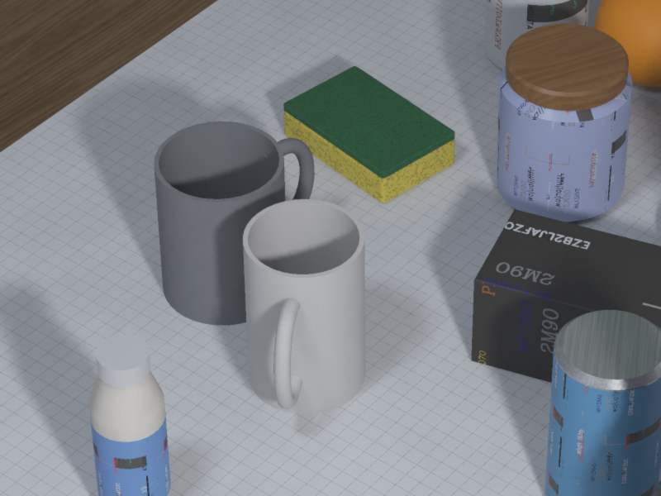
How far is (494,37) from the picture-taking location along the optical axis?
1799mm

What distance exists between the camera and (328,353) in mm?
1518

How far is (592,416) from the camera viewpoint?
140.6 cm

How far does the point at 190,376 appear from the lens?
1.574 meters

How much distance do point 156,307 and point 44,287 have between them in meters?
0.077

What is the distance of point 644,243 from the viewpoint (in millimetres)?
1561

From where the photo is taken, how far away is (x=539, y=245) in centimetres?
156.1

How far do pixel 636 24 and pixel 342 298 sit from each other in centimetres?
37.5

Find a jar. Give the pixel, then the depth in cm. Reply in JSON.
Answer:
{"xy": [563, 122], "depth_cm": 162.2}

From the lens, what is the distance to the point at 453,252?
5.452 ft

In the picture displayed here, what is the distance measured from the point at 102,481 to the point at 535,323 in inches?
11.19

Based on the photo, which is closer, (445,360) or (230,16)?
(445,360)

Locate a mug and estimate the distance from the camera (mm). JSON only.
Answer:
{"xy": [305, 311], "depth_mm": 1492}

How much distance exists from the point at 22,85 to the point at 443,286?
1763 millimetres

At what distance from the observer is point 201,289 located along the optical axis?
5.225 feet

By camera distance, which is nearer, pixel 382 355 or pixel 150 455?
pixel 150 455

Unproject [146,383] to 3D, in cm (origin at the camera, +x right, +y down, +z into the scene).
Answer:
(-10.4, 7.6, 141.8)

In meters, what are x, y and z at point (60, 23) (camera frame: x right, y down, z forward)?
(-0.367, -0.305, 3.422)

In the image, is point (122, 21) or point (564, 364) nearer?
point (564, 364)
